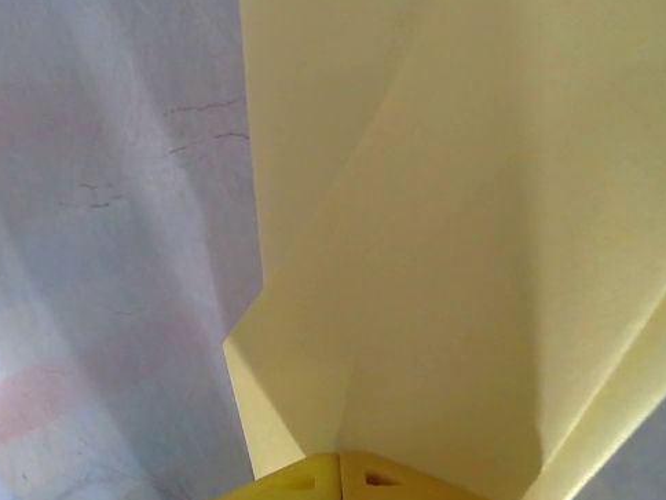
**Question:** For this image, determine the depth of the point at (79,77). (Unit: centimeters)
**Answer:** ~11.6 centimeters.

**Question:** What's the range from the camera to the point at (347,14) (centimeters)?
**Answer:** ~6.8 centimeters.

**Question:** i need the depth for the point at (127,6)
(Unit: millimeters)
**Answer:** ~98 millimeters.

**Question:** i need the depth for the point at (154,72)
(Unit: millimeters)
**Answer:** ~98 millimeters.

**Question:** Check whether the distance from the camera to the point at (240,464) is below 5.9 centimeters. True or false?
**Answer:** False.

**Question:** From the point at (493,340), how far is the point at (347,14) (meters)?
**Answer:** ~0.044 meters.

